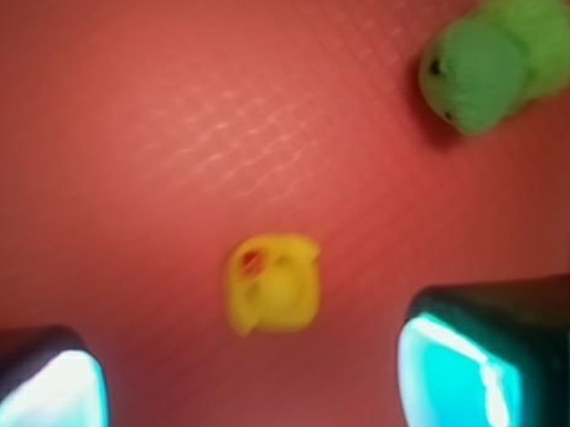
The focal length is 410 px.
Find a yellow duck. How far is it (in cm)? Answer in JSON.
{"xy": [273, 284], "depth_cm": 14.3}
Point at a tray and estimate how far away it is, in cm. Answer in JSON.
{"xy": [128, 126], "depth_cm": 14.1}
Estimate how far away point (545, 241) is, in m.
0.161
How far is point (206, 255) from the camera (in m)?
0.144
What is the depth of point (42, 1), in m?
0.138
